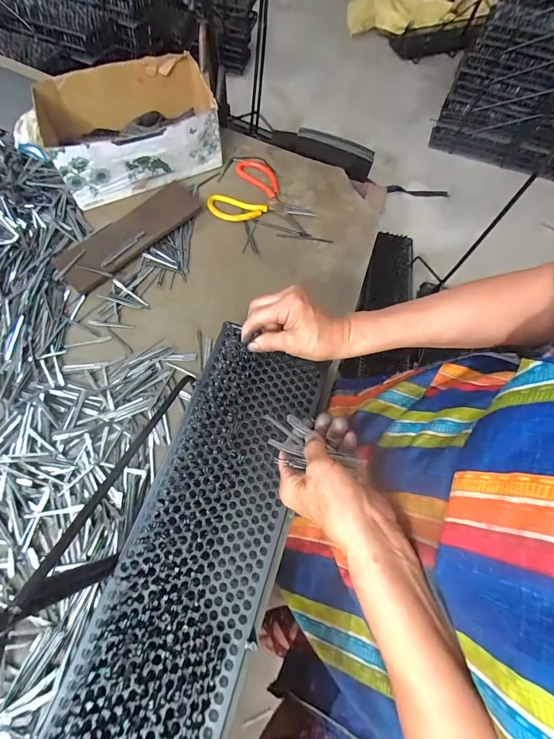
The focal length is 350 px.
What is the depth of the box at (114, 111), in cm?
64.7
